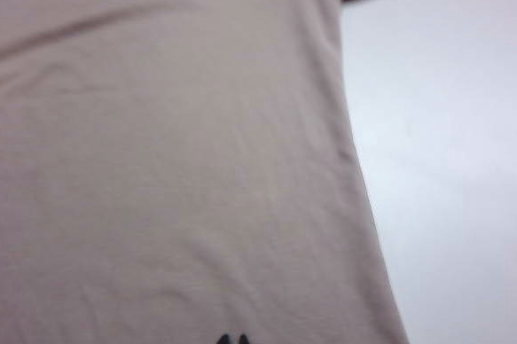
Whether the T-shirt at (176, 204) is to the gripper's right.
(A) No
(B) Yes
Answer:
A
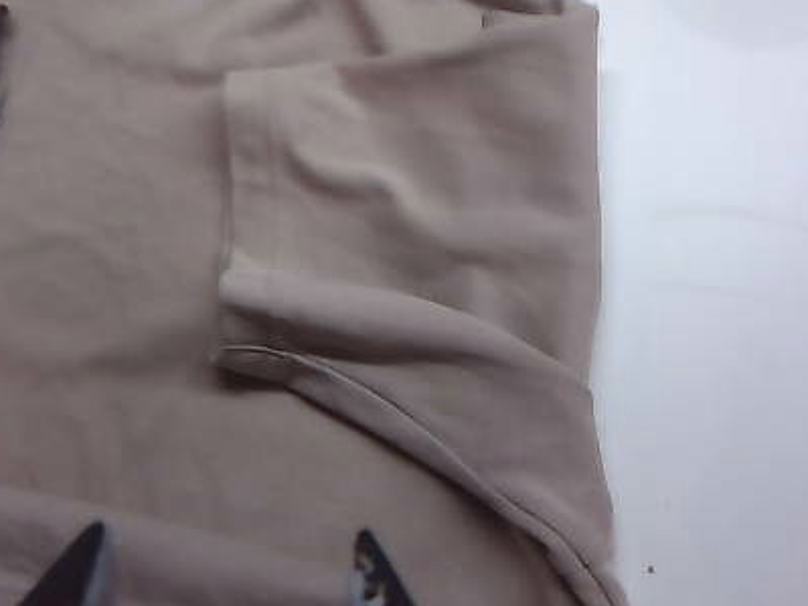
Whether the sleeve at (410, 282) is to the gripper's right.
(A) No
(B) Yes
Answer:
B
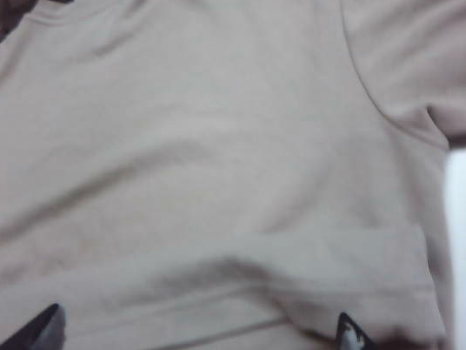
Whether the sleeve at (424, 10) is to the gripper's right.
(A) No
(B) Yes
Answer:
B
